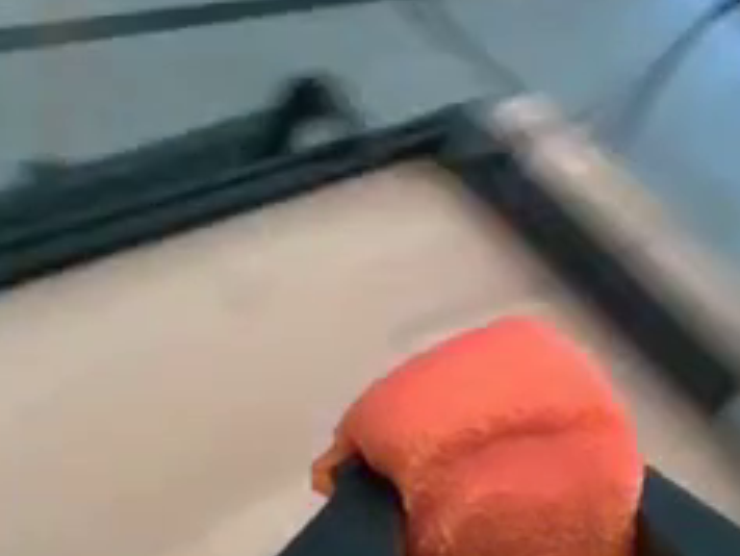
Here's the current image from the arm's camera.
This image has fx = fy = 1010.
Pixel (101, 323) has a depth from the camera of 0.52 metres.
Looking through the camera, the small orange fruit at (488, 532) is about 0.09 metres away.
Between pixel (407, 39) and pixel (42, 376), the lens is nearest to pixel (42, 376).
